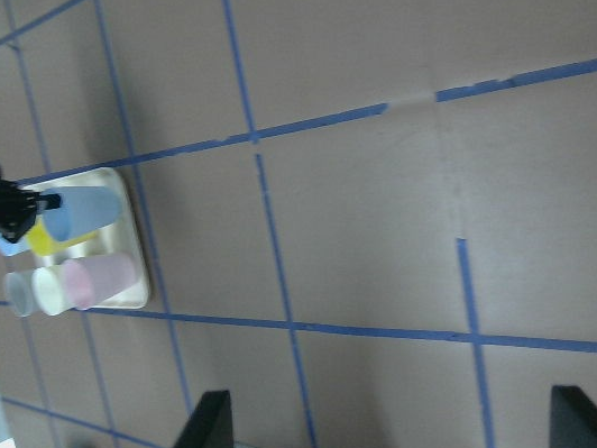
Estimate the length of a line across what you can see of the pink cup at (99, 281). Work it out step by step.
Real size ~ 6.6 cm
Opposite edges: (95, 256), (102, 301)
Apparent size = sqrt((102 - 95)**2 + (301 - 256)**2) = 46 px
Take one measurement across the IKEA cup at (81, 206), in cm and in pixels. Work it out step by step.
Real size ~ 7.0 cm
Opposite edges: (81, 186), (81, 235)
Apparent size = 235 - 186 = 49 px
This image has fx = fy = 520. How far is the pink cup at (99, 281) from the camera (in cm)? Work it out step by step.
Depth = focal length * real size / apparent size = 520 * 6.6 / 46 = 74.6 cm
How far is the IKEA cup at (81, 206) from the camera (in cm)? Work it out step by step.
Depth = focal length * real size / apparent size = 520 * 7.0 / 49 = 74.3 cm
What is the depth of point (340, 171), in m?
0.567
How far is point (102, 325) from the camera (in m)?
0.895
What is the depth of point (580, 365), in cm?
47.1
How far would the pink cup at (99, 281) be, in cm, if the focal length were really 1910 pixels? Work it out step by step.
Depth = focal length * real size / apparent size = 1910 * 6.6 / 46 = 274.0 cm
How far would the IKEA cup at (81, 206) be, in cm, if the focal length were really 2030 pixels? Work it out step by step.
Depth = focal length * real size / apparent size = 2030 * 7.0 / 49 = 290.0 cm
